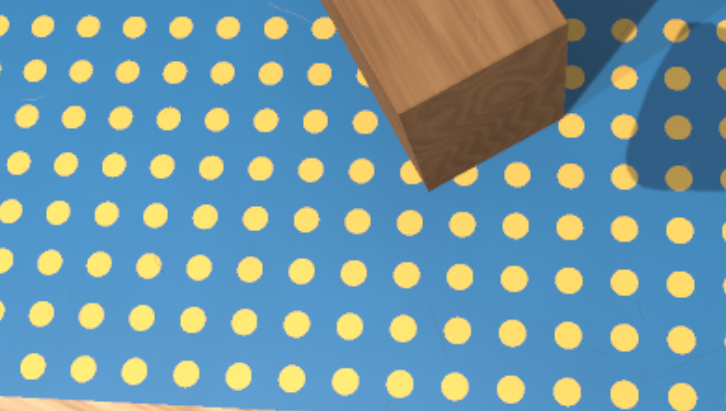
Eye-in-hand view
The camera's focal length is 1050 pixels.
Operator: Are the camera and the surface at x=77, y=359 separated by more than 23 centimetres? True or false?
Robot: True.
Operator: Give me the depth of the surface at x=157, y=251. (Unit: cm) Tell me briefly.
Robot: The depth of the surface at x=157, y=251 is 33.8 centimetres.
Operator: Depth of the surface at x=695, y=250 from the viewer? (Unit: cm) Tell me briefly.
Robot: The surface at x=695, y=250 is at a depth of 31.0 centimetres.
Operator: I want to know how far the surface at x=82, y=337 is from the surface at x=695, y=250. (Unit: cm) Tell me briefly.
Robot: The straight-line distance between the surface at x=82, y=337 and the surface at x=695, y=250 is 19.0 centimetres.
